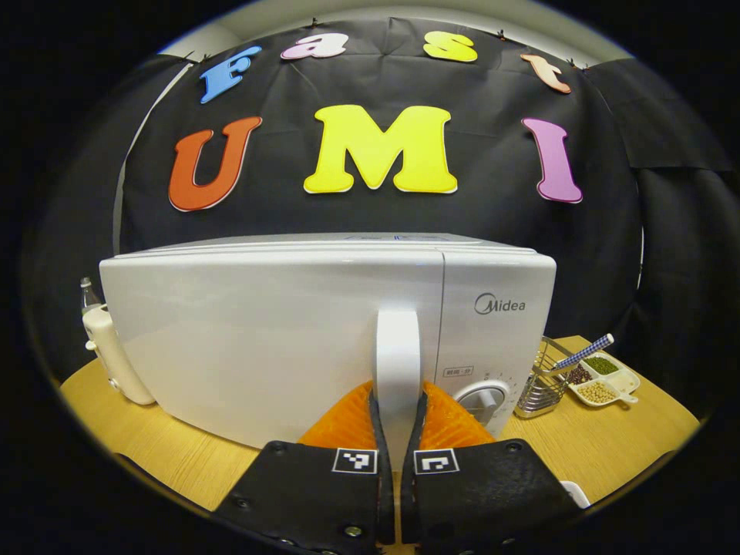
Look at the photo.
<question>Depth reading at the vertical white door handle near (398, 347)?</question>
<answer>110 mm</answer>
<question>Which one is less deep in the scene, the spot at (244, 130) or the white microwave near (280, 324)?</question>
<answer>The white microwave near (280, 324)</answer>
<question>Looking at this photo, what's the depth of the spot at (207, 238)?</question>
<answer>494 mm</answer>
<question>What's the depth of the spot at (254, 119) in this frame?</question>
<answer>458 mm</answer>
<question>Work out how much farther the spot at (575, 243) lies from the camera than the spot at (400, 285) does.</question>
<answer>321 mm</answer>
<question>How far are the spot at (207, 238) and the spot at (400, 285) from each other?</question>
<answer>564 mm</answer>
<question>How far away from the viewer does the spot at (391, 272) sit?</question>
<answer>121 mm</answer>
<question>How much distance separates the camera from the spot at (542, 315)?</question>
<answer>122 mm</answer>
